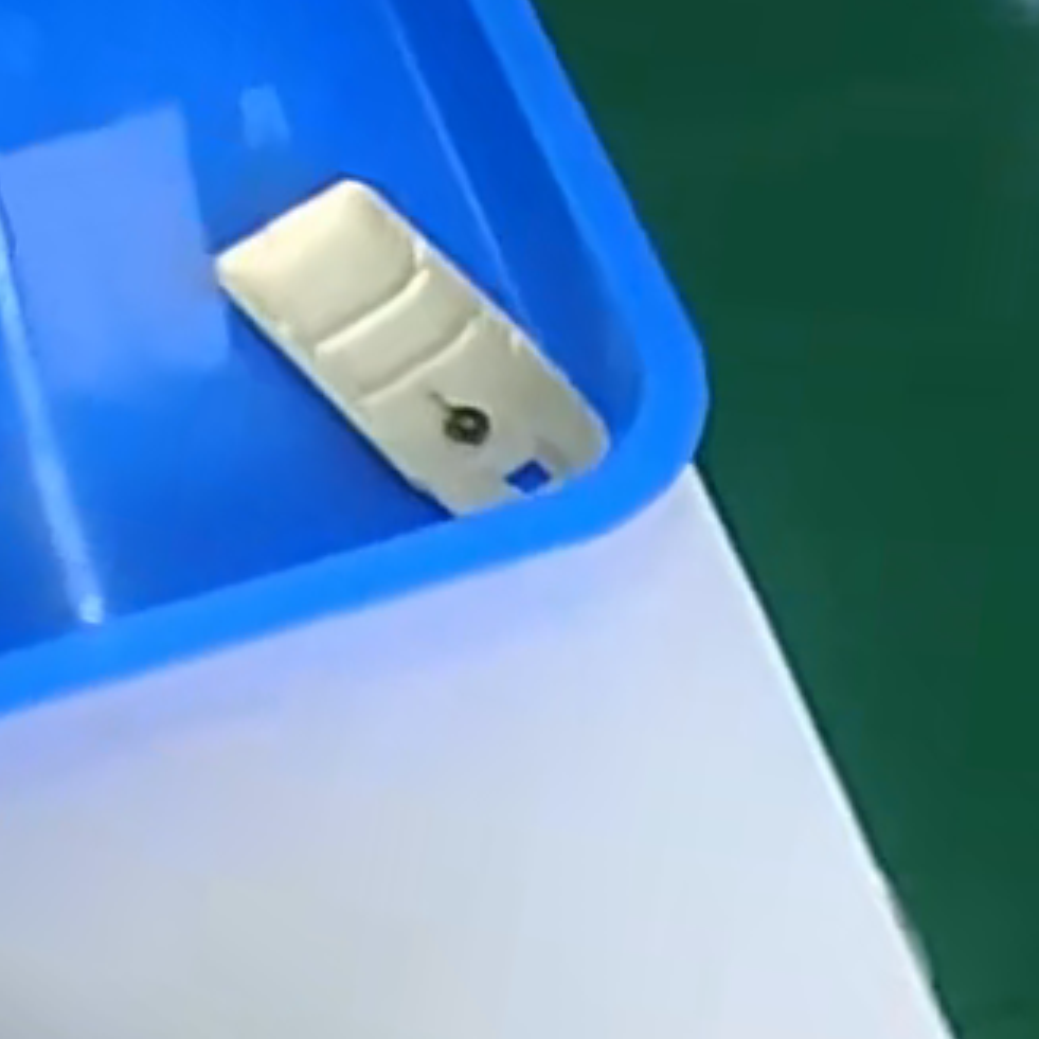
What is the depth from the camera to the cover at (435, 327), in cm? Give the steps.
Edges: (278, 215), (549, 486)
True size across the line of sight ≈ 9.1 cm
Apparent size = √((549 - 278)² + (486 - 215)²) = 383 px
Focal length ≈ 2040 px
Distance from the camera = focal length · true size / apparent size = 2040 · 9.1 / 383 = 48.5 cm
